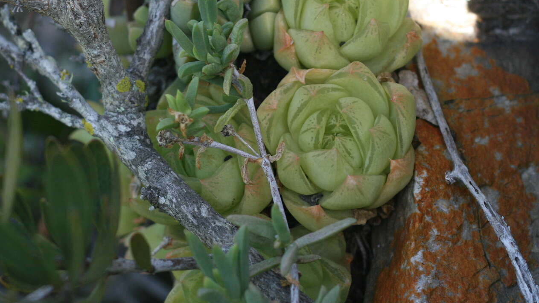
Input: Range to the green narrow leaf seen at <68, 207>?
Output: about 33.9 cm
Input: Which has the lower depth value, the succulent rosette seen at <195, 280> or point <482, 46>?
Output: the succulent rosette seen at <195, 280>
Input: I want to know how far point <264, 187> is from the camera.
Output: about 36.6 cm
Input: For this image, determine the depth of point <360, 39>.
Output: about 37.6 cm
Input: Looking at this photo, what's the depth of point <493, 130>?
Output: about 40.5 cm
